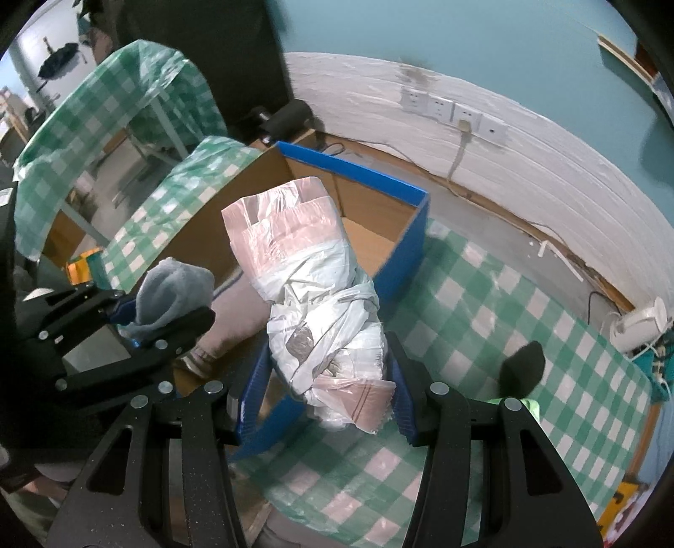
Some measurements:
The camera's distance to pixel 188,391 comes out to 8.7 inches.
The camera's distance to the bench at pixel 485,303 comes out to 11.1 inches.
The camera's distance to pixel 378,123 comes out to 31.9 inches.
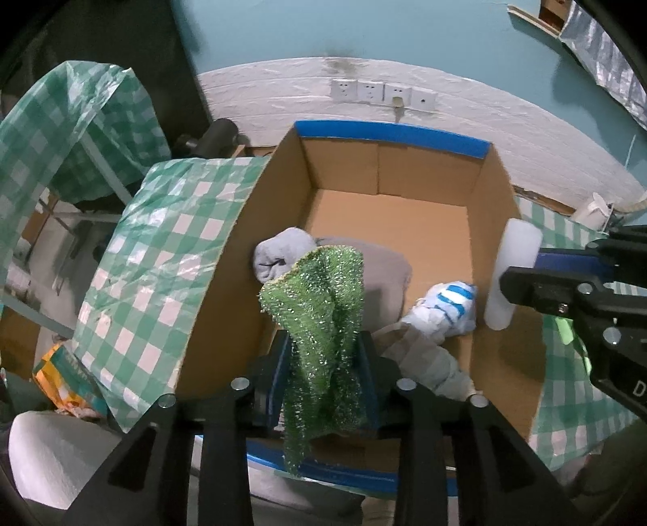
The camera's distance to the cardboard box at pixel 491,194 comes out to 7.9 inches.
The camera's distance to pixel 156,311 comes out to 11.0 inches.
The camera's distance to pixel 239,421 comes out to 2.5 inches.
